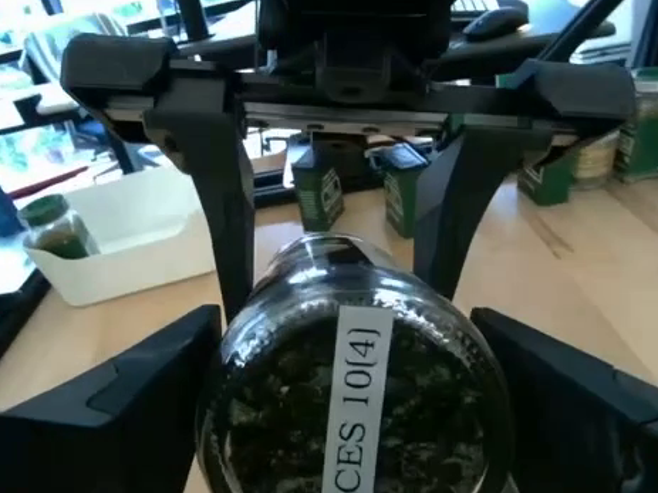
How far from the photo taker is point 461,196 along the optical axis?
0.15 metres

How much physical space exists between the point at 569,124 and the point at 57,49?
304.4 centimetres

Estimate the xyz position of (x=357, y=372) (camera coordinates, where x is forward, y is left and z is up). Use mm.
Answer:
(73, -4, -20)

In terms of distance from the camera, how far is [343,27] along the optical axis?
137 millimetres

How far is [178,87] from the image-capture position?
0.14 meters

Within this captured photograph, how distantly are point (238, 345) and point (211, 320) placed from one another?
0.02 metres

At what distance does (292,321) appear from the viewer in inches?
2.85

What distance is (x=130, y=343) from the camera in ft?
1.33

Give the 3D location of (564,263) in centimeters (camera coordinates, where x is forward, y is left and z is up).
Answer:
(40.4, -20.2, -1.5)

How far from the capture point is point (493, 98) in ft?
0.51

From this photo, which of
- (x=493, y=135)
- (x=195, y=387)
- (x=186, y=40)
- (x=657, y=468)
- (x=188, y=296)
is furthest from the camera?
(x=186, y=40)

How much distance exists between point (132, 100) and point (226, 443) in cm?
10.5

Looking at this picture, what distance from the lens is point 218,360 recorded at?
7.6 centimetres

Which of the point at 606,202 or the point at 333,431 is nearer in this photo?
the point at 333,431

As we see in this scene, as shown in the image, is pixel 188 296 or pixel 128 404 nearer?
pixel 128 404

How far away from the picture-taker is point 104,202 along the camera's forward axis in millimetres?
516

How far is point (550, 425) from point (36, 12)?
3.33 metres

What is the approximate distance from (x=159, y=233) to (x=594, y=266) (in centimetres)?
45.2

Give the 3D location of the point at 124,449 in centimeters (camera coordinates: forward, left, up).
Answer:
(5.5, 2.5, -2.5)

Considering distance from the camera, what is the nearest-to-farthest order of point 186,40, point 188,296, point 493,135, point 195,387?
1. point 195,387
2. point 493,135
3. point 188,296
4. point 186,40

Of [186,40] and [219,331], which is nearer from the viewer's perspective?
[219,331]

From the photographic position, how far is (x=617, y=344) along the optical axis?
0.33 meters

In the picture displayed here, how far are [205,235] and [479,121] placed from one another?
35.5 cm
